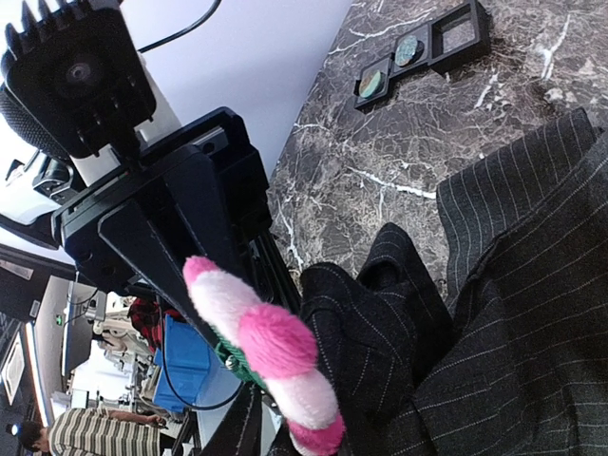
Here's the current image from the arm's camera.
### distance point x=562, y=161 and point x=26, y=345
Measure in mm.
Close to 5867 mm.

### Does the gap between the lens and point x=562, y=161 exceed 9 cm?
yep

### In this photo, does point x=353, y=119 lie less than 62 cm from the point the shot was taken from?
yep

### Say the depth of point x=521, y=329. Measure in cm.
Roughly 13.9 cm from the viewpoint.

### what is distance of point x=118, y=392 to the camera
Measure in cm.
Around 275.9 cm.

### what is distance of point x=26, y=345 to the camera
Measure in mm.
I'd estimate 3623 mm.

